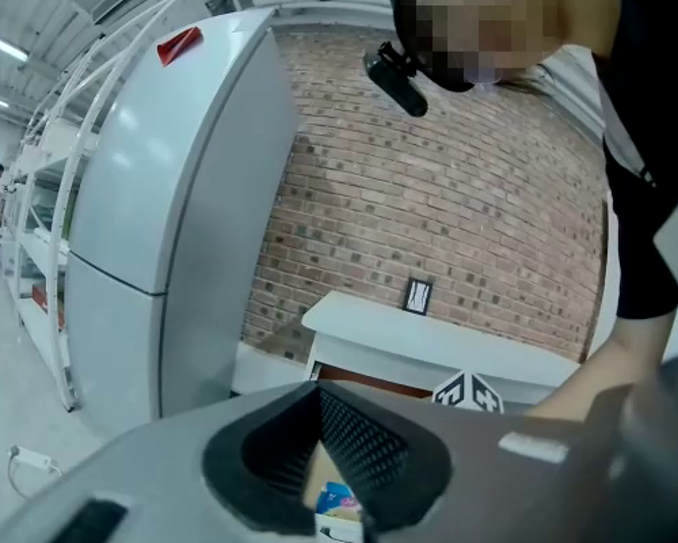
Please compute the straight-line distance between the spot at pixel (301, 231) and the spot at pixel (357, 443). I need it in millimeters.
912 mm.

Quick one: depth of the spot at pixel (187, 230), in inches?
15.8 in.

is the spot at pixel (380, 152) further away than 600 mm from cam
Yes.

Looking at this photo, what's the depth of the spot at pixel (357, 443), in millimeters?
69 mm.

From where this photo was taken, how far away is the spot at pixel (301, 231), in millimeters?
926 mm.

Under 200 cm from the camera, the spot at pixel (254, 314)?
Yes.

